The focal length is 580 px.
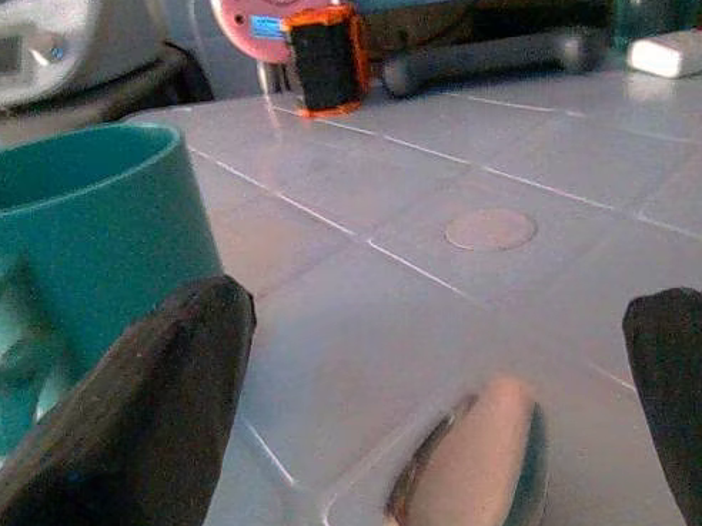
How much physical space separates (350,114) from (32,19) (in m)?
0.474

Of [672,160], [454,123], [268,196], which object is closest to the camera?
[672,160]

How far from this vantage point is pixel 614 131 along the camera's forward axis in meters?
0.389

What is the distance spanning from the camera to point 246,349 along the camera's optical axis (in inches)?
3.96

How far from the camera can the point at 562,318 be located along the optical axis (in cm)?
22.6

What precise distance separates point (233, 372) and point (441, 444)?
87 millimetres

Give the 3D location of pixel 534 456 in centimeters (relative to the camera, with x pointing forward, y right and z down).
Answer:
(15.1, 4.9, 5.2)

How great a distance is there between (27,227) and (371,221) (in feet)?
0.664

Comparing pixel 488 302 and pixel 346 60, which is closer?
pixel 488 302

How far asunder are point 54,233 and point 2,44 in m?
0.735

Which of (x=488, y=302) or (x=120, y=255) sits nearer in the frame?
(x=120, y=255)

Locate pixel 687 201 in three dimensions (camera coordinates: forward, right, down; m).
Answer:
(0.291, 0.174, -0.032)

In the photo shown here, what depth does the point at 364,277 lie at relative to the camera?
27.9 cm

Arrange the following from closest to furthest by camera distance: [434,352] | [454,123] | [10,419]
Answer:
[10,419], [434,352], [454,123]

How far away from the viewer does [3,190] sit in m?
0.202

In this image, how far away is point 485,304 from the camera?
0.796ft

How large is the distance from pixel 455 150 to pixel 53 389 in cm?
30.8

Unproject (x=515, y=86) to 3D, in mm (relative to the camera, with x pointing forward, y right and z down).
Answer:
(511, 146, -157)

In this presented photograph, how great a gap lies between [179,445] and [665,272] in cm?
23.1

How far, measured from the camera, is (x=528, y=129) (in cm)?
41.8

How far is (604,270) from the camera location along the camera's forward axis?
25.0 centimetres

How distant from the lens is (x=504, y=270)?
0.263 meters

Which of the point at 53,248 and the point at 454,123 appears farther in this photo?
the point at 454,123
